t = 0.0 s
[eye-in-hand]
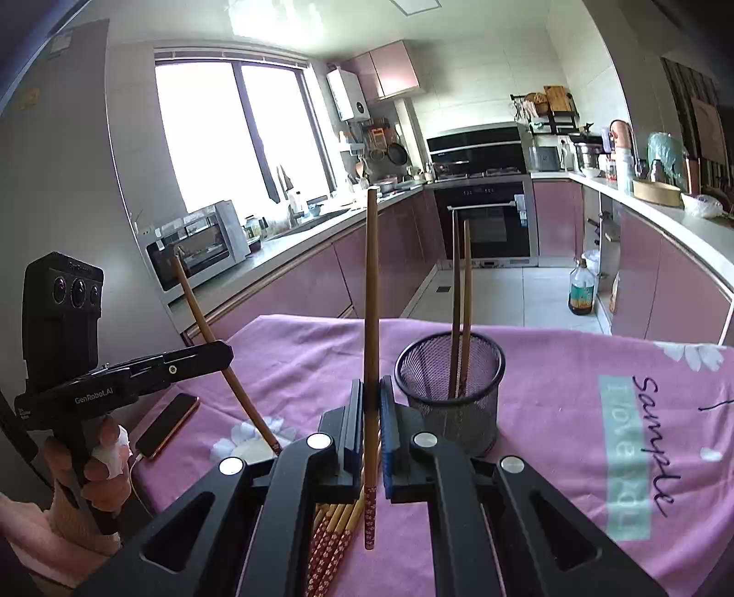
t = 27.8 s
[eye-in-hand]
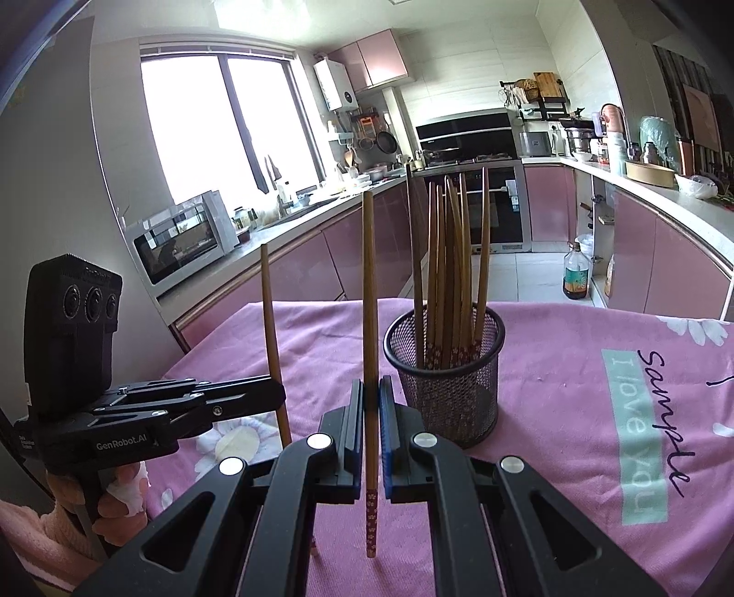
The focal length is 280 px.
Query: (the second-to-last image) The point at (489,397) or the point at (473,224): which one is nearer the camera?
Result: point at (489,397)
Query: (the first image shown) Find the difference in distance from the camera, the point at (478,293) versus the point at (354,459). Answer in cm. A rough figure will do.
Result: 185
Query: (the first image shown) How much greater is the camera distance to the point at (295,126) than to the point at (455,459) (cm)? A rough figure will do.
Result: 174
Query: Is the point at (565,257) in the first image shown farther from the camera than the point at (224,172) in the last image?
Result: yes
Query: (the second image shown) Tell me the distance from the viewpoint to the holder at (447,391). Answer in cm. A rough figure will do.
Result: 17
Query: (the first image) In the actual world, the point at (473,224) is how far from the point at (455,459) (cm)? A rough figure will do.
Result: 233
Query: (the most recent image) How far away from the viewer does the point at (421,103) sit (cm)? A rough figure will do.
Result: 207
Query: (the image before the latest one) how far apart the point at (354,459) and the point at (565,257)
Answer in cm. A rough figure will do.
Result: 244
